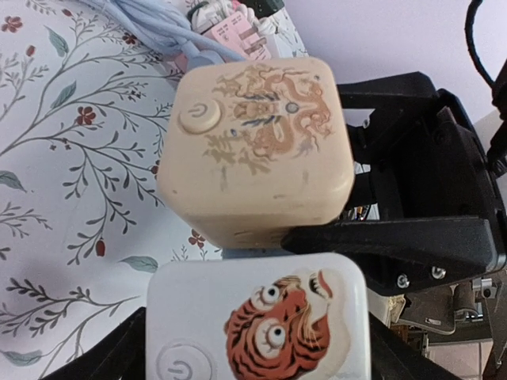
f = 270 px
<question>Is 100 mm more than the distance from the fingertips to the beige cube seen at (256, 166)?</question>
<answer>Yep.</answer>
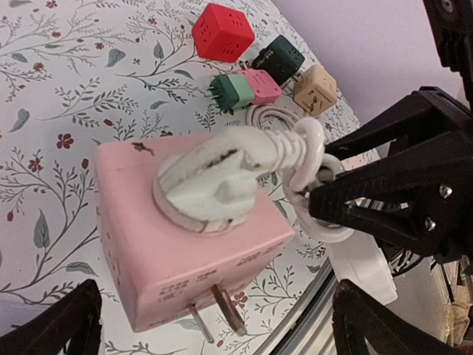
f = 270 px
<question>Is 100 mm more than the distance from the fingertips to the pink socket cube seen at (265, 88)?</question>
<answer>Nope.</answer>
